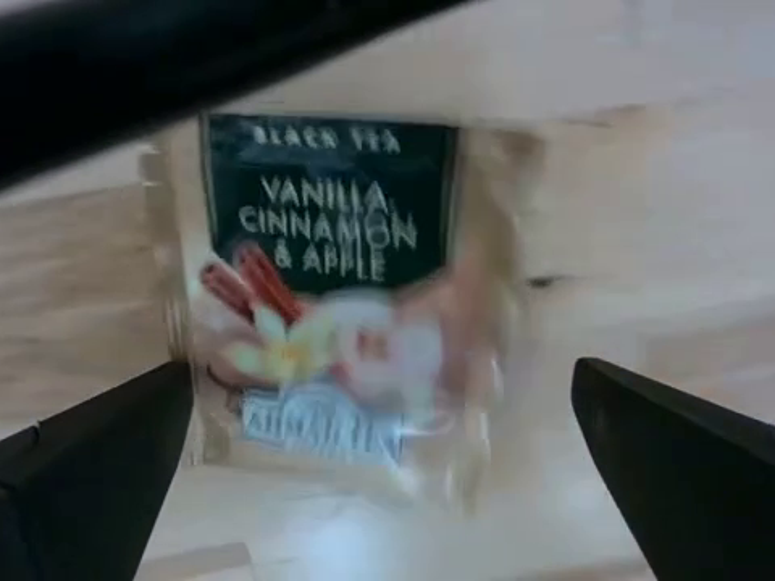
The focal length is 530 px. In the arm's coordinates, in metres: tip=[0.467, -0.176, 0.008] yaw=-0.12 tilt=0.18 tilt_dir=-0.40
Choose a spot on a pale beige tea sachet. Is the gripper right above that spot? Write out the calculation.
Pale beige tea sachet: at (328, 291)
Spot straight below the gripper: (382, 375)
Offset right in the picture ≈ -0.012 m
Offset up in the picture ≈ 0.021 m
Picture right, in the arm's axes = (cos(yaw), sin(yaw)) = (cos(-0.12), sin(-0.12)) = (0.993, -0.120)
Picture up, in the arm's axes = (-sin(yaw), cos(yaw)) = (0.120, 0.993)
Move = offset right × picture right + offset up × picture up = -0.012 × (0.993, -0.120) + 0.021 × (0.120, 0.993) = (-0.009, 0.022) m
Goal = tip + move = (0.467, -0.176) + (-0.009, 0.022) = (0.458, -0.154) m
Length of the move = √((-0.009)² + 0.022²) = 0.024 m
Lined up (within 0.02 m)? 0.024 ≥ 0.02, so no
